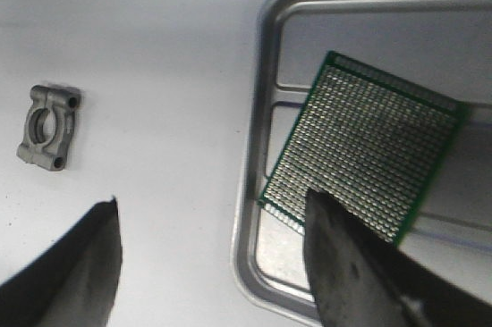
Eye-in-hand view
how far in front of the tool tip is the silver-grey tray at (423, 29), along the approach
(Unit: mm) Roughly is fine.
~82 millimetres
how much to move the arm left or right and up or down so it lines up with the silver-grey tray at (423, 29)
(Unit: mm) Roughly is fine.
right by 85 millimetres, then up by 38 millimetres
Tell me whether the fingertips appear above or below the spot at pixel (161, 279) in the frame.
above
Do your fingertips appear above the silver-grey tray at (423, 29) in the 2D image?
no
